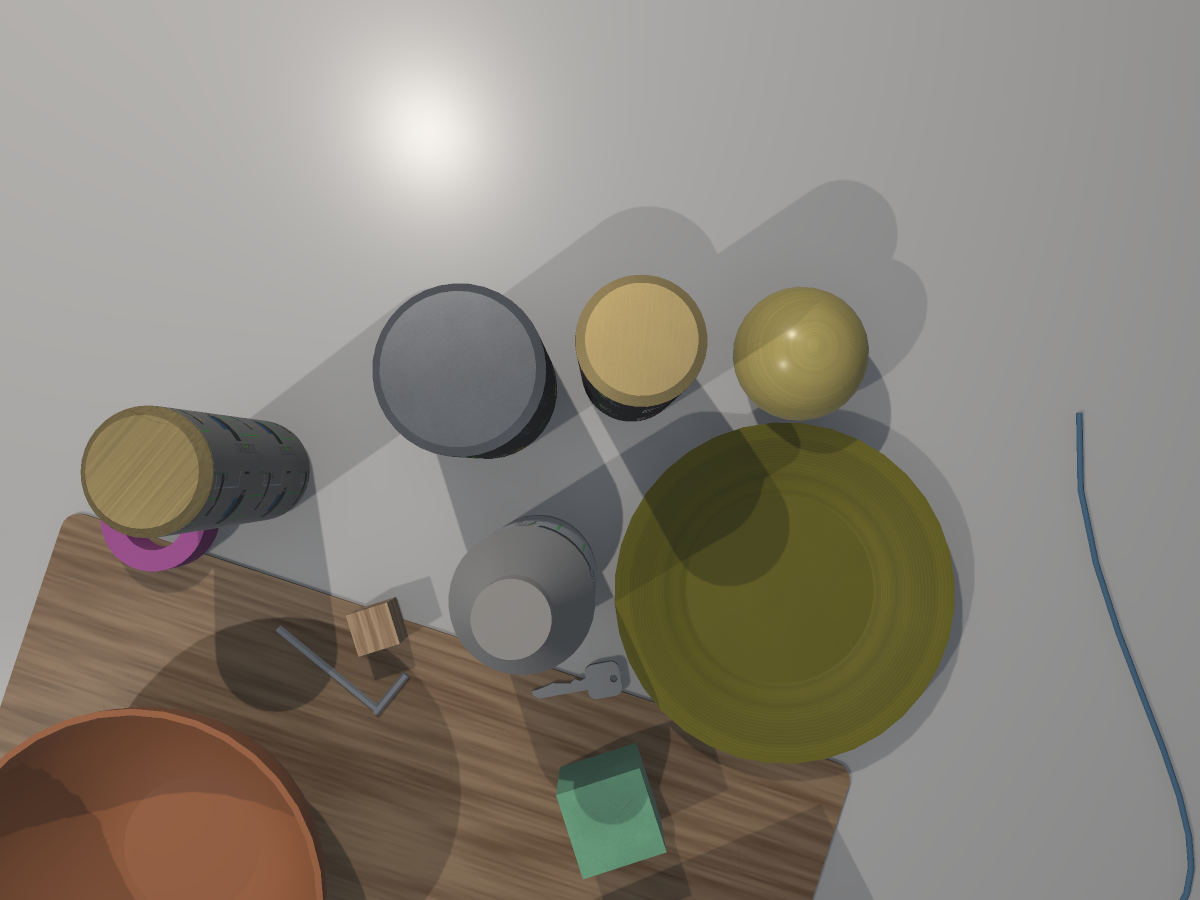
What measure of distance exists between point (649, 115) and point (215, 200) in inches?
9.39

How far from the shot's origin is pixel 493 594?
35.1 centimetres

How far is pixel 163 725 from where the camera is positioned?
0.47 meters

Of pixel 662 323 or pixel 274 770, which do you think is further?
pixel 274 770

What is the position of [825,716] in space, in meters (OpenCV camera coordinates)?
(0.117, 0.138, 0.492)

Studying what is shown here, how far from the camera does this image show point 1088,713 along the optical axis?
19.92 inches

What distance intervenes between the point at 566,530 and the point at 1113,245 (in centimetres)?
33.3

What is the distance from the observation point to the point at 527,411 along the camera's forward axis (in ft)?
1.31

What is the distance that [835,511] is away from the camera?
1.644 feet

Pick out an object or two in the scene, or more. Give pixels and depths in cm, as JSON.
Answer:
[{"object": "bottle", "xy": [525, 595], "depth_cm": 35.1}, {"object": "key", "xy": [591, 682], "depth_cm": 50.1}]

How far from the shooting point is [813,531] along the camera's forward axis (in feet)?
1.65

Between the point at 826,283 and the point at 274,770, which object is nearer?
the point at 274,770

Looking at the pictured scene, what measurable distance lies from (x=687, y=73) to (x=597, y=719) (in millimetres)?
350

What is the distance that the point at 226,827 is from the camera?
0.50 meters

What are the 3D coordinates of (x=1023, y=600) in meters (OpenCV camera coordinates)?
(0.226, 0.080, 0.507)

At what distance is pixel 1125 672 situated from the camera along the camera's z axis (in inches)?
19.93

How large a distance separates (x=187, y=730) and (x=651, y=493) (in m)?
0.26
